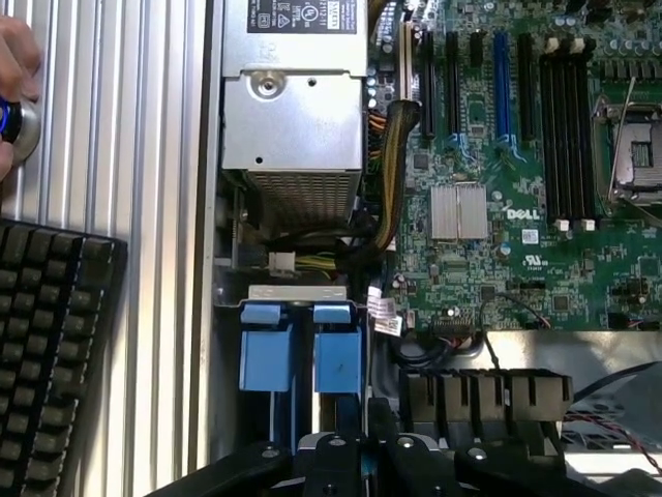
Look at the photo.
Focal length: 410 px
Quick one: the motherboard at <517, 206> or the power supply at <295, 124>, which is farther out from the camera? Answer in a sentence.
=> As for the power supply at <295, 124> and the motherboard at <517, 206>, the farther away is the motherboard.
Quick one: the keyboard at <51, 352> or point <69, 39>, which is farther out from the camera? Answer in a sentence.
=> As for point <69, 39> and the keyboard at <51, 352>, the farther away is point <69, 39>.
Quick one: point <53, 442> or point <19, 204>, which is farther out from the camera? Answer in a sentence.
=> As for point <19, 204> and point <53, 442>, the farther away is point <19, 204>.
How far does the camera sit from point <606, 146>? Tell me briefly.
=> From the lens, point <606, 146> is about 32.9 centimeters away.
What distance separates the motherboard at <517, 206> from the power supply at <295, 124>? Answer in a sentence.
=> The direct distance between the motherboard at <517, 206> and the power supply at <295, 124> works out to 22.0 centimeters.
